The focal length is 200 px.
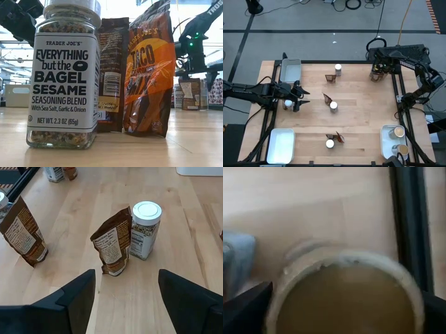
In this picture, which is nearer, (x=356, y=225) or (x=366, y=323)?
(x=366, y=323)

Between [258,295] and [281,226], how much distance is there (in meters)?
0.097

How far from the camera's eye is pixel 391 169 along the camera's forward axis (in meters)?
0.181

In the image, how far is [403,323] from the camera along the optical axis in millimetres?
82

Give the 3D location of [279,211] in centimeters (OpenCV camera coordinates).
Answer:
(-4.7, -3.3, 16.7)

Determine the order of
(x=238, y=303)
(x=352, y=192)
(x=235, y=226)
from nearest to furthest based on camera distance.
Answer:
(x=238, y=303), (x=235, y=226), (x=352, y=192)

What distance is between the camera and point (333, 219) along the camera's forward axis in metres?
0.179

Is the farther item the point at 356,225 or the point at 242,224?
the point at 356,225

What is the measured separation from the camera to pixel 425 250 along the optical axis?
186mm

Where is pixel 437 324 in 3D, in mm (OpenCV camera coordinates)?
(37, 27, 77)

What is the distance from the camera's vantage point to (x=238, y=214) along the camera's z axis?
16.0 centimetres

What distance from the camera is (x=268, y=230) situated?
6.57 inches

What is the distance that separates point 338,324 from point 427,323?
0.115 feet

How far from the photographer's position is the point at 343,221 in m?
0.181

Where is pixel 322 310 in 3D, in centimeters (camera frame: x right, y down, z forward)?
(-0.5, 2.3, 7.6)

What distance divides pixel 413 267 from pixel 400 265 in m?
0.013

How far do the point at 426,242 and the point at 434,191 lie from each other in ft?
0.169

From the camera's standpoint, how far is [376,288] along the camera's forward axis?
0.258ft

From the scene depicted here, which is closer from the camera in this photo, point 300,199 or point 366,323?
point 366,323

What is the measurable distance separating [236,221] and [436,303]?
0.494 ft

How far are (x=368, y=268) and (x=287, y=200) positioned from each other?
0.116 metres

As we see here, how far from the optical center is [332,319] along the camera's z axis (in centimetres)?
7.7

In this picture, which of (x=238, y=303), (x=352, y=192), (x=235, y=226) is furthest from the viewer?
(x=352, y=192)
